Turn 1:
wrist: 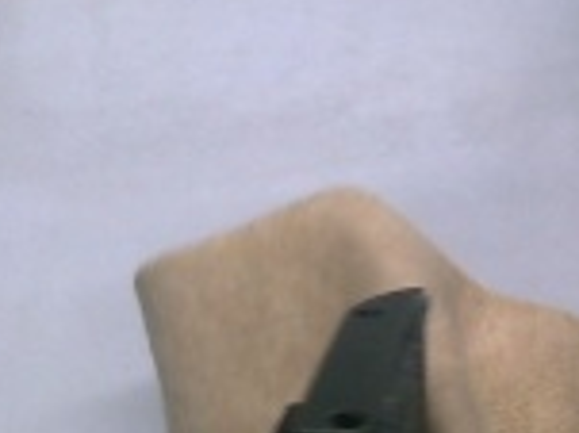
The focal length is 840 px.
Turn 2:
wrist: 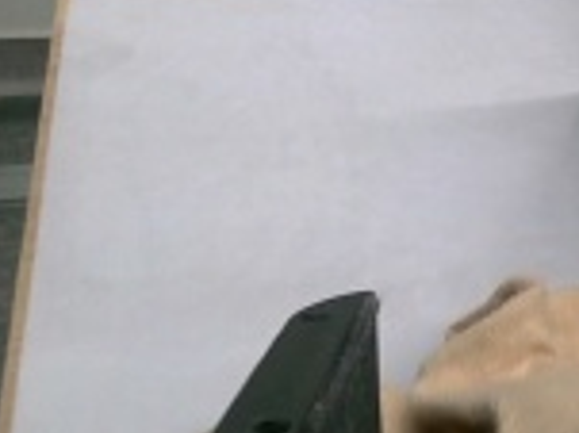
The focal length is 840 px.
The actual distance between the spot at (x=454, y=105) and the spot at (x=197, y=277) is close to 5.0in.
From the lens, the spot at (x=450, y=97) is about 12.8in away.
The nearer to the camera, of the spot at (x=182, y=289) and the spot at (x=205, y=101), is the spot at (x=182, y=289).
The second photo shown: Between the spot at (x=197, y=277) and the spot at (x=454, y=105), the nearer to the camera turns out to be the spot at (x=197, y=277).
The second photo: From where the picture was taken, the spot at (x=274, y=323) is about 9.3in away.
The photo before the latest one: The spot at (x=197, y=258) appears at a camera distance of 5.7in.
